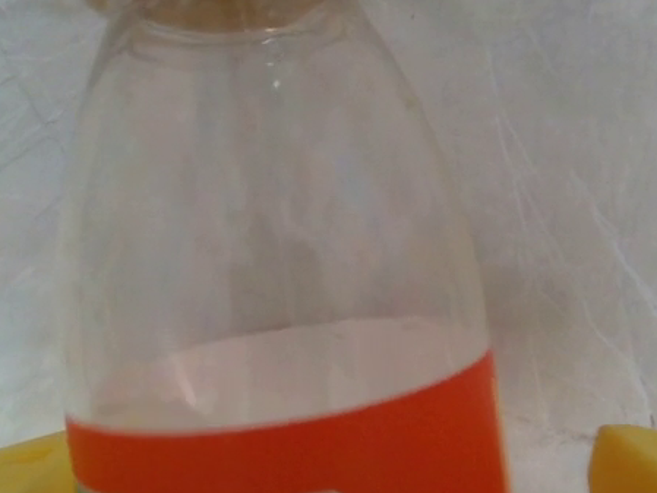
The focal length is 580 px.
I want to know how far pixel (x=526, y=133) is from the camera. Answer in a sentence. Pixel (x=526, y=133) sits about 10.7 centimetres away.
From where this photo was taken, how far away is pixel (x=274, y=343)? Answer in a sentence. Pixel (x=274, y=343) sits about 6.6 centimetres away.
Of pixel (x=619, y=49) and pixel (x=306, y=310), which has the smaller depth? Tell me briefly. Going with pixel (x=306, y=310).
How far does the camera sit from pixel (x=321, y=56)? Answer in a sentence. It's about 8.8 centimetres away.
